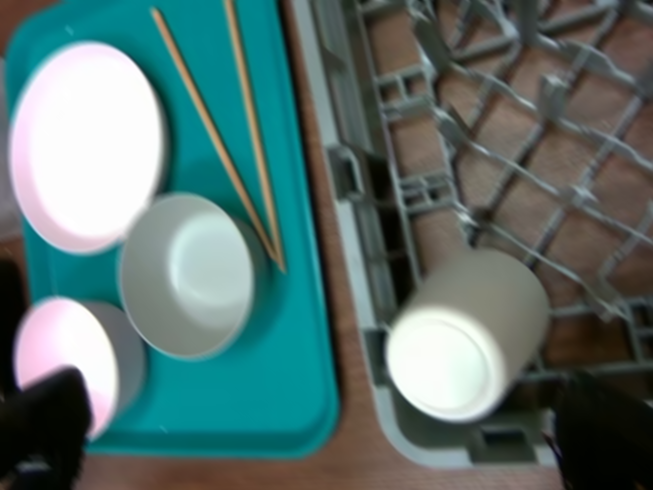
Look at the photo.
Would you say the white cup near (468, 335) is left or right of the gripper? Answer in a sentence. With respect to the fingers, the white cup near (468, 335) is located on the right.
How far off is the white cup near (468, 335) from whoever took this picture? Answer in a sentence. The camera sees the white cup near (468, 335) at a depth of 213mm.
